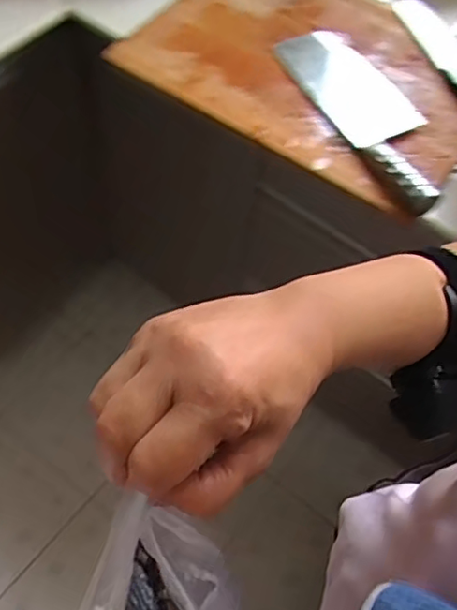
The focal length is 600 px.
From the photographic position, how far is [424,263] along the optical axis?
13.66 inches

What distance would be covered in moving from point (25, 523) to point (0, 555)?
81 mm

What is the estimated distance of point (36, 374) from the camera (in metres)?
1.301

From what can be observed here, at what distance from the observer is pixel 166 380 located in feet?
0.755

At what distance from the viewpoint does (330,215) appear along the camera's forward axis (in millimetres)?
886

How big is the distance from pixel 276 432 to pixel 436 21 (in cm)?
74.2

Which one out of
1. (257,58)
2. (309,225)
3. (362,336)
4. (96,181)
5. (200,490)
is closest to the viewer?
(200,490)

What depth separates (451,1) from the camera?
0.919 meters

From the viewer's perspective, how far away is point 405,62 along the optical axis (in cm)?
78.4

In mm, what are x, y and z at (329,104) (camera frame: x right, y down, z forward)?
(127, -252, 790)

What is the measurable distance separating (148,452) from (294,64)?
0.681 m

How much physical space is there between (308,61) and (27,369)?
0.859 m

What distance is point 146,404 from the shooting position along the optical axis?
0.229 meters

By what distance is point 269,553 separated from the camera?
119.9cm

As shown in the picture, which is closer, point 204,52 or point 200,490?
point 200,490

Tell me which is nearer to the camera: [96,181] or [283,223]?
[283,223]

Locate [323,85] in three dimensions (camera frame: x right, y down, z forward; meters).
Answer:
(0.118, -0.272, 0.781)

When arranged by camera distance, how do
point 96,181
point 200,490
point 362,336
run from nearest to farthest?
1. point 200,490
2. point 362,336
3. point 96,181

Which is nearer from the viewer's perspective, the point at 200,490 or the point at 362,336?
the point at 200,490

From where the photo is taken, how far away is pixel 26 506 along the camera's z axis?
1.192 metres

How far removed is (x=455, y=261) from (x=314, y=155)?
0.397m

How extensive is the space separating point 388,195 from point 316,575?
86.1 centimetres

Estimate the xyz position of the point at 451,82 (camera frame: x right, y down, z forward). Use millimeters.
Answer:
(273, -270, 770)
